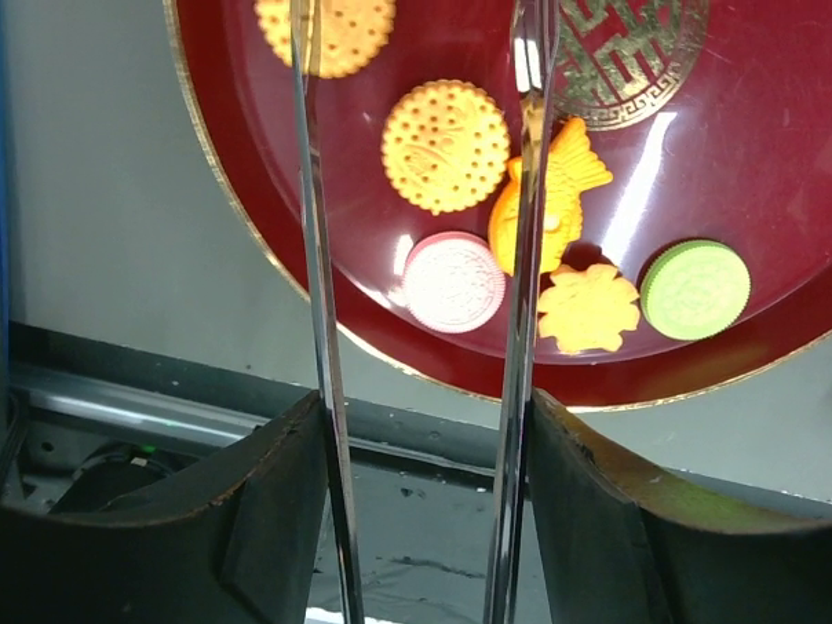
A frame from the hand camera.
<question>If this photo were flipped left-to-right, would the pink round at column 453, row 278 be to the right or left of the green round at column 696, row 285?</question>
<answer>right</answer>
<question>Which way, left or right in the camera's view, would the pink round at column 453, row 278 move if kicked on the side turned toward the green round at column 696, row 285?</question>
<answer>left</answer>
